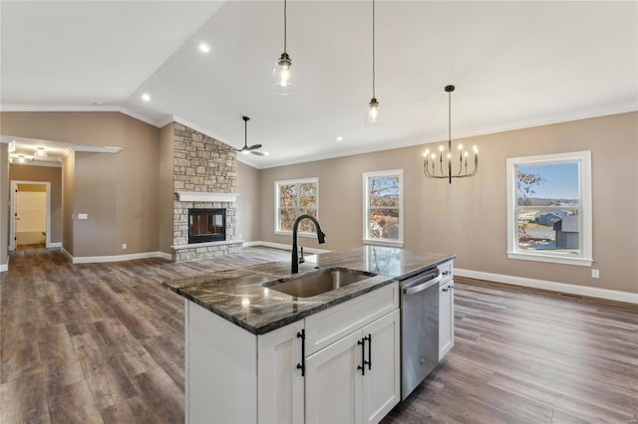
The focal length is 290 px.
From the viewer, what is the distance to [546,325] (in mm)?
3303

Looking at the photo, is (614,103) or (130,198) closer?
(614,103)

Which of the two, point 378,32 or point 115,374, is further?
point 378,32

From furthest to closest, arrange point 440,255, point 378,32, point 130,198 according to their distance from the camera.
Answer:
point 130,198 → point 378,32 → point 440,255

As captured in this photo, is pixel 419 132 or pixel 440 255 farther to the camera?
pixel 419 132

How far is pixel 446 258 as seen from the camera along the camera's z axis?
2.58 meters

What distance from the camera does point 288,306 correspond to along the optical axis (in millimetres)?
1320

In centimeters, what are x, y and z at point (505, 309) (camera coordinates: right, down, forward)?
(248, 129, 383)

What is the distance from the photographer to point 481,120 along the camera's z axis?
5008 mm

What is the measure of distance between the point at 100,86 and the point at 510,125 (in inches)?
289

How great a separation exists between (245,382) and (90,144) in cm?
752

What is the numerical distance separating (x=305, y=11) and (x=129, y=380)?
4.00 meters

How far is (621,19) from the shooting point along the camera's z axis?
2803mm

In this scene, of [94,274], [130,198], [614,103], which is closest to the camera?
[614,103]

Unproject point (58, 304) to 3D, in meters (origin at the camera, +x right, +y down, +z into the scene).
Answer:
(-3.65, 1.29, 4.04)

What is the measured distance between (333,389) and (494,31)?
376cm

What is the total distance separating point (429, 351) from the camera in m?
2.21

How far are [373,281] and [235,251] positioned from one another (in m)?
7.04

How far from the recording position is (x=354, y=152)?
7262mm

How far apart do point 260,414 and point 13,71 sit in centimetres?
582

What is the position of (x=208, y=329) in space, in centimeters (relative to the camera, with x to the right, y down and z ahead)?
(-55, 59, 143)

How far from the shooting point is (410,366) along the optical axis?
1989mm

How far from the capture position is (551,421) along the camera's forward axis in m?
1.86
